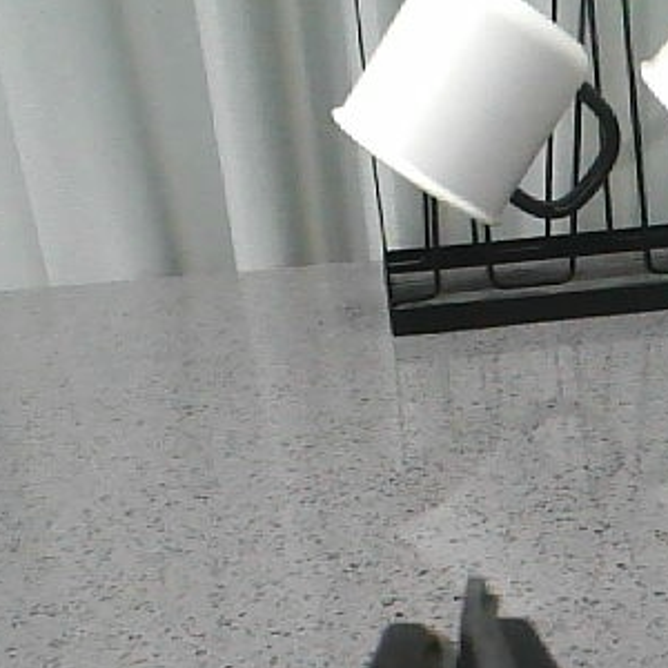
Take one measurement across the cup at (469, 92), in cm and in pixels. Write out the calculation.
Physical span ≈ 12.2 cm
Opposite edges: (384, 35), (601, 180)
Span in pixels = sqrt((601 - 384)^2 + (180 - 35)^2) = 261 px
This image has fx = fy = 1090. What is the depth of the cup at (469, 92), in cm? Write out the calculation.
Depth = focal length * physical span / span in pixels = 1090 * 12.2 / 261 = 51.0 cm
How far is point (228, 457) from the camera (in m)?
0.418
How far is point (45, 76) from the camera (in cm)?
65.3
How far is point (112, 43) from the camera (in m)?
0.659
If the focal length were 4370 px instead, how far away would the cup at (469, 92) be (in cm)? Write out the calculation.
Depth = focal length * physical span / span in pixels = 4370 * 12.2 / 261 = 204.3 cm
